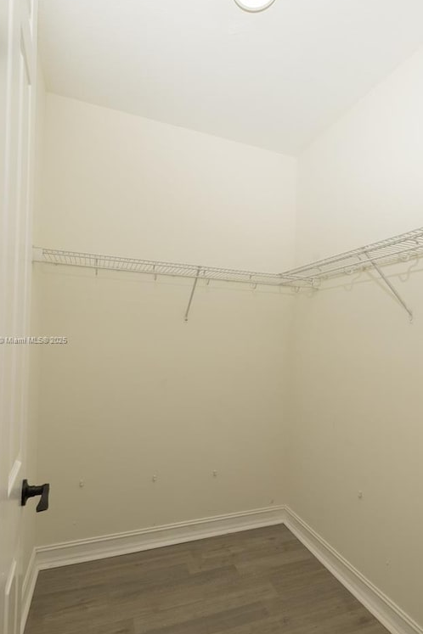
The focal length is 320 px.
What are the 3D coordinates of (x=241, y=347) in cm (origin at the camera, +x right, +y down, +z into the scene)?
(24, 25, 244)

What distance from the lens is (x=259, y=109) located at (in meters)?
2.17

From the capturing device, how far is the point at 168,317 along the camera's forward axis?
228 centimetres

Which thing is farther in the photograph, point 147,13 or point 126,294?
point 126,294

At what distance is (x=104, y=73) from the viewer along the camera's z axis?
1.98 meters

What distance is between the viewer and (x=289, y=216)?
265 centimetres

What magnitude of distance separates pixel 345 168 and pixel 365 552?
234cm

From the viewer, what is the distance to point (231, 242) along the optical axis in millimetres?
2465

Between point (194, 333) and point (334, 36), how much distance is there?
5.89 feet

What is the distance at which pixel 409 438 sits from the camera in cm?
152

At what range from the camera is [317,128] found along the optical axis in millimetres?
2355

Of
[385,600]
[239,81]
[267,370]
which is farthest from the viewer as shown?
[267,370]

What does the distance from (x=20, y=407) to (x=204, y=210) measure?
6.26 ft

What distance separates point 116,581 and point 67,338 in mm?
1479

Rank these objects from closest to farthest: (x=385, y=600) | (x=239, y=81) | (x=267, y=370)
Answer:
(x=385, y=600) < (x=239, y=81) < (x=267, y=370)

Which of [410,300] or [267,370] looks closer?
[410,300]

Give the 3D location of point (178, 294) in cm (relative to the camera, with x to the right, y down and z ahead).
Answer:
(-22, -14, 231)

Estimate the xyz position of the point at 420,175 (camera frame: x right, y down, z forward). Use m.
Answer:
(1.05, -0.70, 1.61)

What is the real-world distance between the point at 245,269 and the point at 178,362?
34.6 inches

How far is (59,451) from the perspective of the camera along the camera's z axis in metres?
2.01

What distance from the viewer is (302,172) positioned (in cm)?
261

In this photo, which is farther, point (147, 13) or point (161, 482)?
point (161, 482)

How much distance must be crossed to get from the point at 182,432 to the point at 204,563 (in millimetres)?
825
